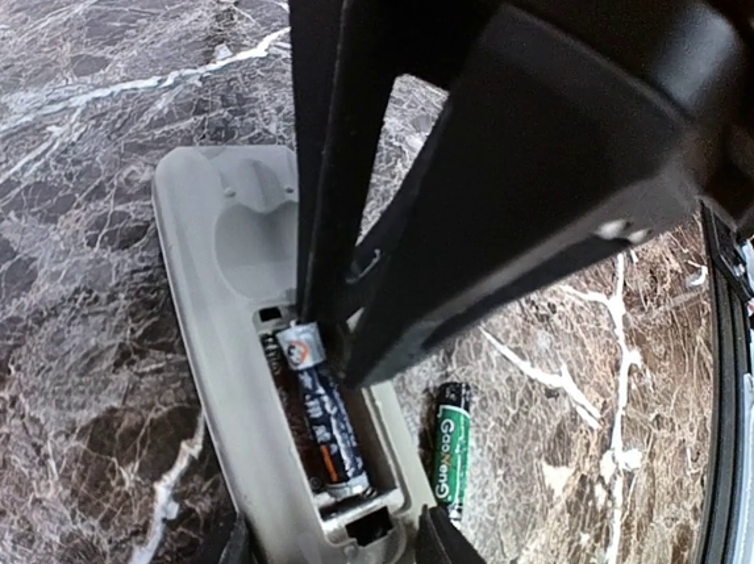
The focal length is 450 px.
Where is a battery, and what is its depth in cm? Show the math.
Position in the image: (328, 420)
Endpoints: (296, 325), (352, 496)
Size in pixels = √((352 - 296)² + (496 - 325)²) = 180 px
Actual size ≈ 4.2 cm
Distance from the camera = focal length · actual size / size in pixels = 450 · 4.2 / 180 = 10.5 cm
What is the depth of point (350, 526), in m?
0.092
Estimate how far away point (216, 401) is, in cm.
9.8
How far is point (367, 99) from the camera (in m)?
0.062
